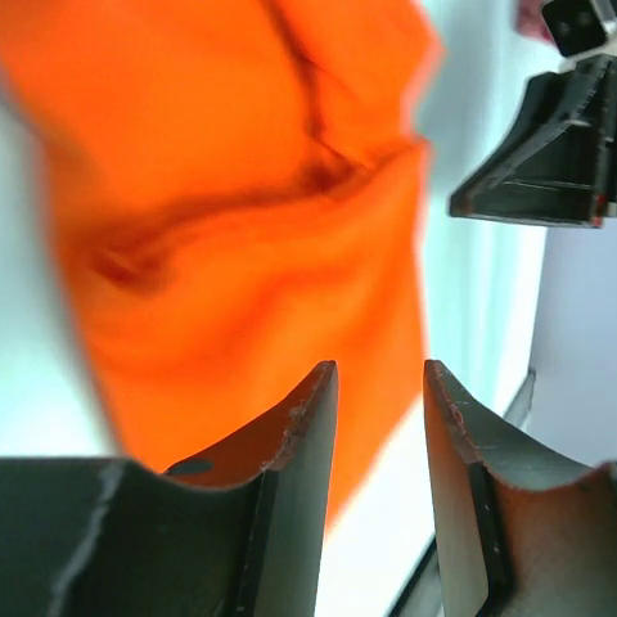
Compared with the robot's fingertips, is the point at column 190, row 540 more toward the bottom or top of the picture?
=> bottom
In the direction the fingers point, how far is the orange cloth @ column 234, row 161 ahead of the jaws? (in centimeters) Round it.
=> ~7 centimeters
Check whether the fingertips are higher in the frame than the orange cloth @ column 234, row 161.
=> no
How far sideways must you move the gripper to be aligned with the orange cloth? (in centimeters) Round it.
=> 5 centimeters to the left
